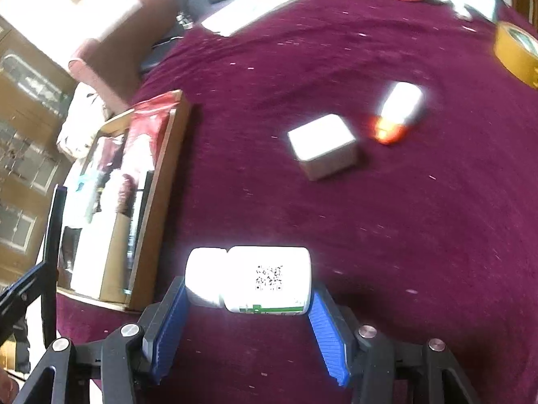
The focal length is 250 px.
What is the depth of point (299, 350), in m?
0.173
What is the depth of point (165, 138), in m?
0.290
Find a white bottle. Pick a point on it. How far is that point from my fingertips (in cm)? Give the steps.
Where the fingertips would meet: at (248, 285), depth ≈ 12.9 cm
White bottle: at (260, 280), depth ≈ 11.0 cm
Ahead = object depth − fingertip depth = 11.0 − 12.9 = -1.9 cm
Right of the fingertips ≈ 0.5 cm
Down from the fingertips ≈ -0.8 cm
Straight-line distance = √(ahead² + right² + down²) = √((-1.9)² + 0.5² + (-0.8)²) = 2.1 cm
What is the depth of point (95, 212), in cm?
27.8
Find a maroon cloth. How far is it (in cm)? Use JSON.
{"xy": [449, 240], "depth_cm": 14.9}
